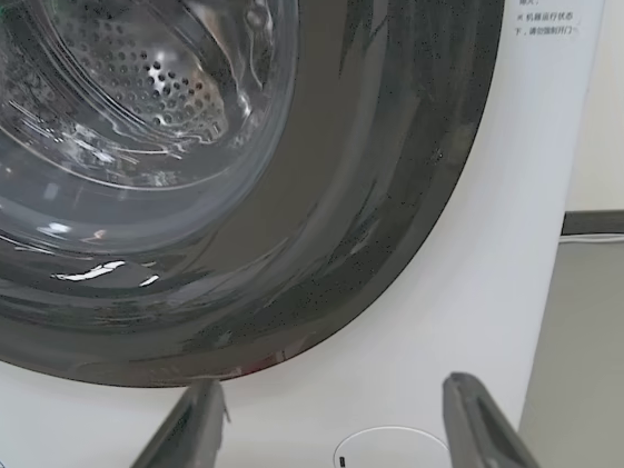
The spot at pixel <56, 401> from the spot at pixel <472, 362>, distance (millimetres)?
About 367 mm.
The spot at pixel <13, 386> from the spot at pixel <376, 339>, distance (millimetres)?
About 321 mm.
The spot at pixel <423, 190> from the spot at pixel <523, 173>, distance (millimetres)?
About 74 mm.
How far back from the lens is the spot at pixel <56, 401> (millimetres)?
About 478 mm.
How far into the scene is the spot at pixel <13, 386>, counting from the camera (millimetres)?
About 467 mm.
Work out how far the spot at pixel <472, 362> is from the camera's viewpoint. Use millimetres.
About 415 mm.
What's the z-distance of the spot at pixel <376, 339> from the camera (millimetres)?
About 418 mm.
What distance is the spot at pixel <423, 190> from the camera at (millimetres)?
About 308 mm.
